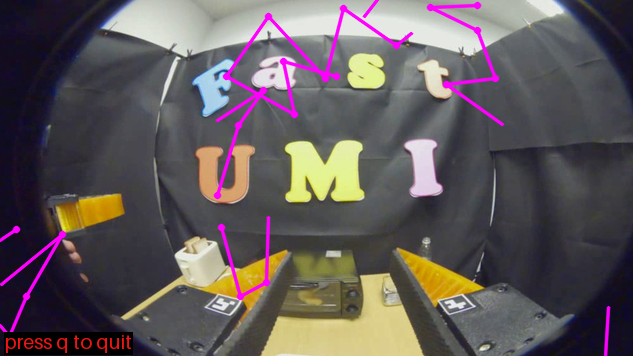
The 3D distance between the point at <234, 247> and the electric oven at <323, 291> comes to 57.8 centimeters.
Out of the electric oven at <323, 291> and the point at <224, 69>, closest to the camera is the electric oven at <323, 291>.
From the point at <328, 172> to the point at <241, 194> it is 42.2 centimeters.
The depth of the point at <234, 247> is 87.9 centimeters.
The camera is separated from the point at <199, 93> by 82.2 centimeters.
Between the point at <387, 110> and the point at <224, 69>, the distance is 89.7 centimeters.
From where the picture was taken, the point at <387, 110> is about 88.3 centimeters away.
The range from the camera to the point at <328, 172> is 90.2 centimeters.
